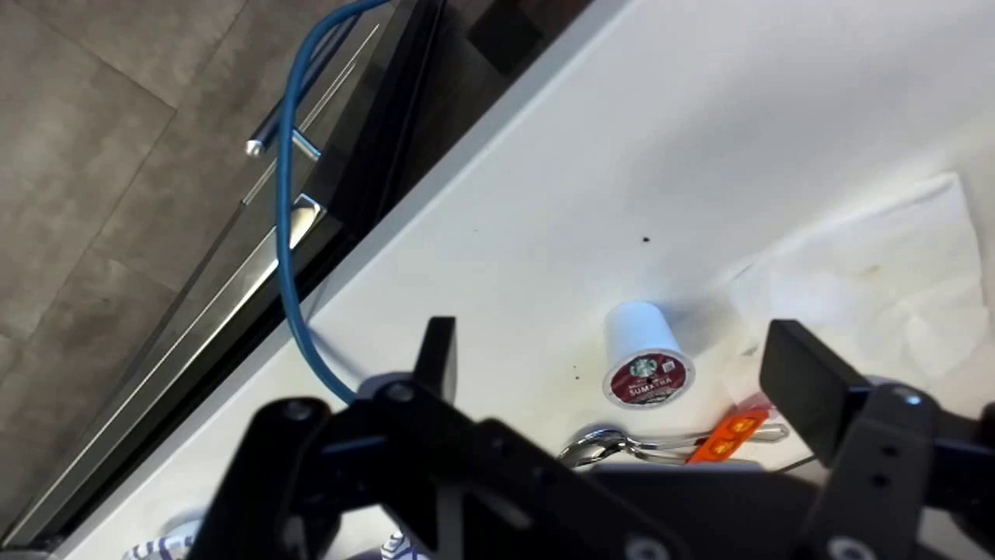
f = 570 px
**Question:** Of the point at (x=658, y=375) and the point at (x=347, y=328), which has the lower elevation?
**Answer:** the point at (x=347, y=328)

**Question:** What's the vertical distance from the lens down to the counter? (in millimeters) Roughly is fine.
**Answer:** 256 mm

